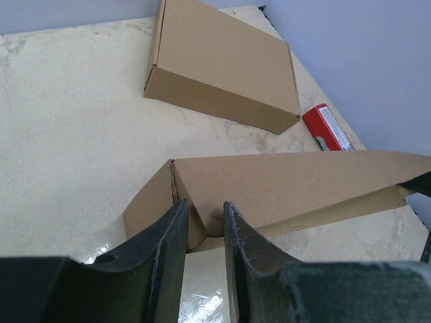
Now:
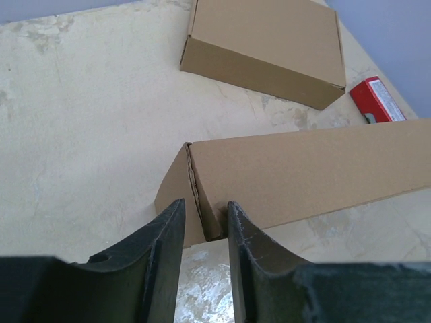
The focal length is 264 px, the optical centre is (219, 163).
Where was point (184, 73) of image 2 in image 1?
[149, 100]
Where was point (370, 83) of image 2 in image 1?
[320, 110]
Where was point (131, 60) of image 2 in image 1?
[92, 86]
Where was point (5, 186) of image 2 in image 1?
out of view
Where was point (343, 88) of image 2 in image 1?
[298, 116]
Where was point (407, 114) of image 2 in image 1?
[350, 136]
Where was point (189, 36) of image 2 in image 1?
[155, 65]
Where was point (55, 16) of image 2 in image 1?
[3, 36]
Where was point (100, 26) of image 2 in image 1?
[57, 49]
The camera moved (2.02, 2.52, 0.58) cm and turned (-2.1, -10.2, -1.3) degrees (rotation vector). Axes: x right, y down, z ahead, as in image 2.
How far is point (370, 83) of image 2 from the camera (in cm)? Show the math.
In image 1: (320, 110)
Lens distortion: small
Corrected for the turn = (320, 110) rotated by (2.1, 10.2, 1.3) degrees = (381, 98)
Parallax in y = 98 − 83 = 15 px
Pixels from centre = 98 − 163 = -65 px
Depth = (focal length × move down − pixels from centre × move ahead) ÷ parallax = (264 × 2.52 − (-65) × 0.58) ÷ 15 = (665.28 − (-37.7)) ÷ 15 = 702.98 ÷ 15 = 46.9 cm
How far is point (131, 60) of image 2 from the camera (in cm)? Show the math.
In image 1: (92, 86)
Lens distortion: small
Corrected for the turn = (92, 86) rotated by (2.1, 10.2, 1.3) degrees = (147, 79)
Parallax in y = 79 − 60 = 19 px
Pixels from centre = 79 − 163 = -84 px
Depth = (focal length × move down − pixels from centre × move ahead) ÷ parallax = (264 × 2.52 − (-84) × 0.58) ÷ 19 = (665.28 − (-48.72)) ÷ 19 = 714 ÷ 19 = 37.6 cm
